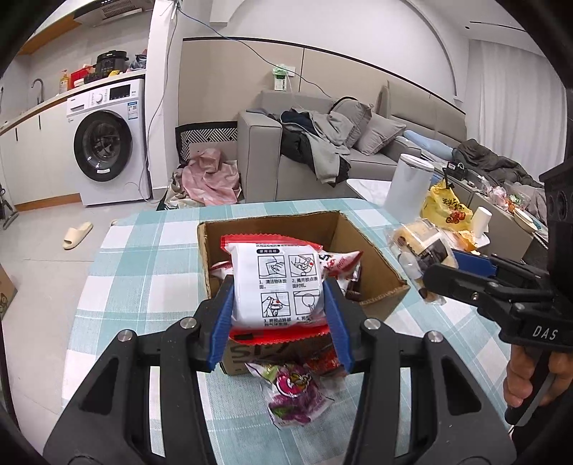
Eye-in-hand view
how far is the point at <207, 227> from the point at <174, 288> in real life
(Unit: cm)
13.0
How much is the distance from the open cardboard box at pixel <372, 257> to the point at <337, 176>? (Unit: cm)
125.0
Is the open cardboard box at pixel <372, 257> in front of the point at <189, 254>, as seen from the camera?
Yes
